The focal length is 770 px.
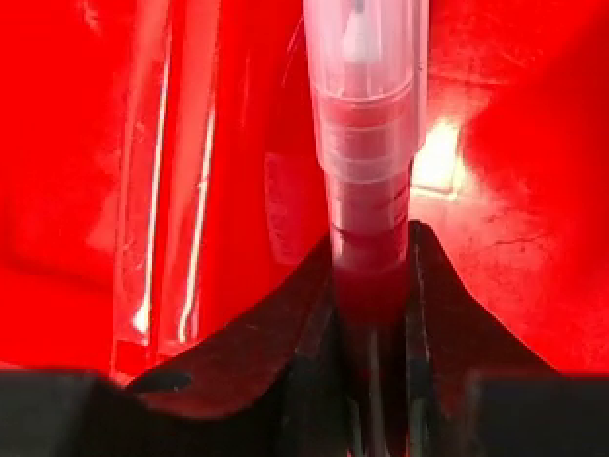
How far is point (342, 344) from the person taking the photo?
0.367 ft

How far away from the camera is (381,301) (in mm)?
106

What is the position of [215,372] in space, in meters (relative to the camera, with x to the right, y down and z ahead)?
(-0.009, 0.014, 0.082)

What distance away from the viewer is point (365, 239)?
97 mm

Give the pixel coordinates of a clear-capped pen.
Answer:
[365,73]

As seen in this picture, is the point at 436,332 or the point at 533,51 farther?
the point at 533,51

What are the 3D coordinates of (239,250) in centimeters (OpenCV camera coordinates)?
(-1.2, 0.4, 15.3)

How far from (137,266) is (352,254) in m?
0.061

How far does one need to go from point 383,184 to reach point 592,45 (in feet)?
0.360

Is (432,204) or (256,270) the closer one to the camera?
(256,270)

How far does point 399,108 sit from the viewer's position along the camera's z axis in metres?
0.084

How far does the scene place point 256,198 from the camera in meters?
0.156

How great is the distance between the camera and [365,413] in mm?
119

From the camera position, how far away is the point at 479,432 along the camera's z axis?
0.110 ft

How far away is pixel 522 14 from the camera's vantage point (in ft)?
0.589

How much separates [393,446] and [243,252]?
5.1cm

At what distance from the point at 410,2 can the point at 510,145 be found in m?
0.120

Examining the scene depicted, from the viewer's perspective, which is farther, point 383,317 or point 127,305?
point 127,305
